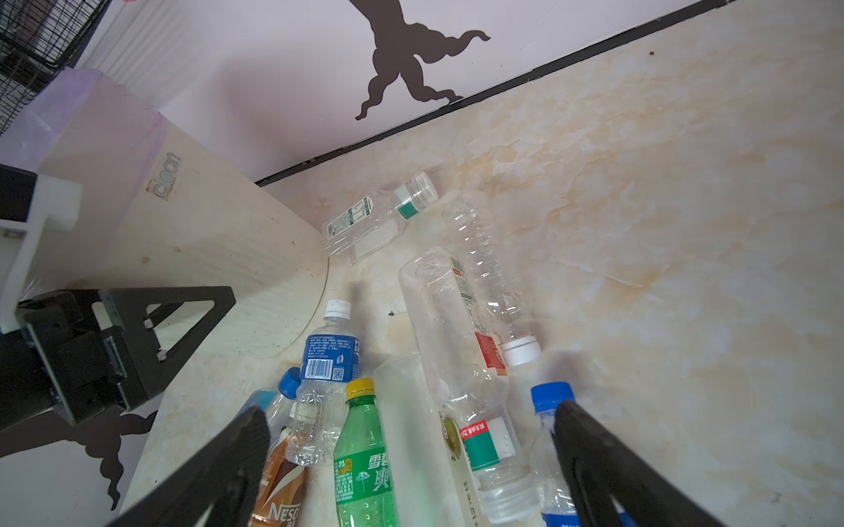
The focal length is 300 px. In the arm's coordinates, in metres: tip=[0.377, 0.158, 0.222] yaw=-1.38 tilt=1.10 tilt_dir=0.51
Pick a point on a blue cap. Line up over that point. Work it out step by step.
Blue cap: pixel (549, 394)
Going straight down, the gripper lands at: (537, 431)
Offset right in the picture ≈ 0.020 m
Offset up in the picture ≈ 0.021 m
Picture right, in the arm's axes = (cos(yaw), sin(yaw)) = (cos(-1.38), sin(-1.38)) = (0.190, -0.982)
Picture up, in the arm's axes = (-sin(yaw), cos(yaw)) = (0.982, 0.190)
Move = offset right × picture right + offset up × picture up = 0.020 × (0.190, -0.982) + 0.021 × (0.982, 0.190) = (0.024, -0.016) m
Goal = tip + move = (0.377, 0.158) + (0.024, -0.016) = (0.401, 0.142) m
Distance to move = √(0.024² + (-0.016)²) = 0.029 m
Lined up before moving (within 0.02 m)? 0.029 ≥ 0.02, so no
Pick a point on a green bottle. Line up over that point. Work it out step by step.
Green bottle: pixel (361, 467)
Going straight down, the gripper lands at: (537, 431)
Offset right in the picture ≈ -0.142 m
Offset up in the picture ≈ -0.023 m
Picture right, in the arm's axes = (cos(yaw), sin(yaw)) = (cos(-1.38), sin(-1.38)) = (0.190, -0.982)
Picture up, in the arm's axes = (-sin(yaw), cos(yaw)) = (0.982, 0.190)
Move = offset right × picture right + offset up × picture up = -0.142 × (0.190, -0.982) + (-0.023) × (0.982, 0.190) = (-0.050, 0.135) m
Goal = tip + move = (0.377, 0.158) + (-0.050, 0.135) = (0.327, 0.293) m
Distance to move = √((-0.050)² + 0.135²) = 0.144 m
Lined up before moving (within 0.02 m)? 0.144 ≥ 0.02, so no
